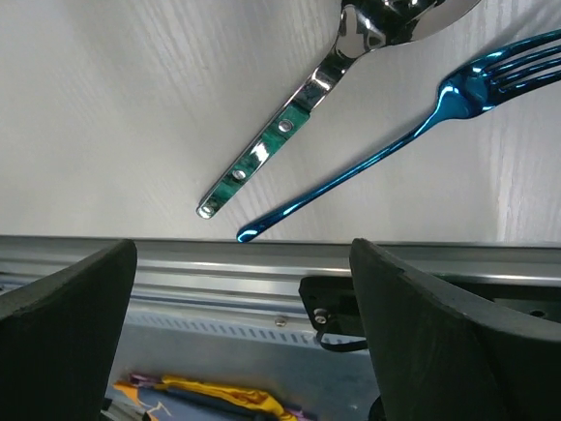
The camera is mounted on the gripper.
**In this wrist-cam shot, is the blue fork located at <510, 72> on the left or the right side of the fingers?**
right

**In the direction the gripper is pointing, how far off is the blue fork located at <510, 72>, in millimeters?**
48

